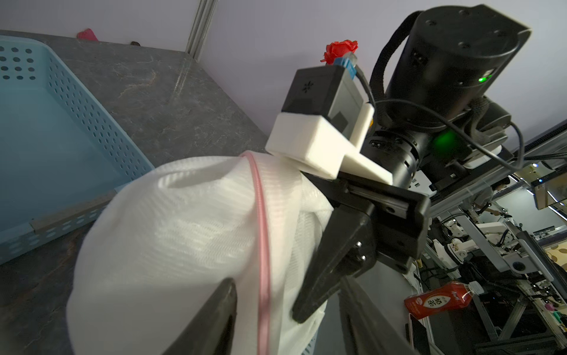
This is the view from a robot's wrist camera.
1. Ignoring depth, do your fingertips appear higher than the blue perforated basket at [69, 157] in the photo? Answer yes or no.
No.
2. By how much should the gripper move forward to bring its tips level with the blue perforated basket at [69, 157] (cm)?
Around 24.6 centimeters to go.
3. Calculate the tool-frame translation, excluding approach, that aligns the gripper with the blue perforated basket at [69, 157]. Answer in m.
It's 0.360 meters to the left and 0.036 meters down in the gripper's frame.
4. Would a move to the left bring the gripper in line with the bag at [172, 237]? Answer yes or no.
yes
